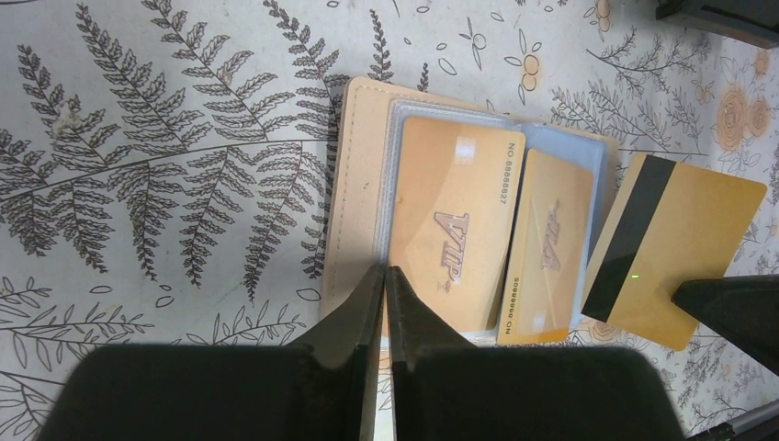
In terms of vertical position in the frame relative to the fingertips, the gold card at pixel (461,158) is further up.
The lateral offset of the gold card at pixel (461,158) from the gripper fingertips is 30 mm right.
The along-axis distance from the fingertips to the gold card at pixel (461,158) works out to 38 mm.
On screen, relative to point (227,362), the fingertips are higher.
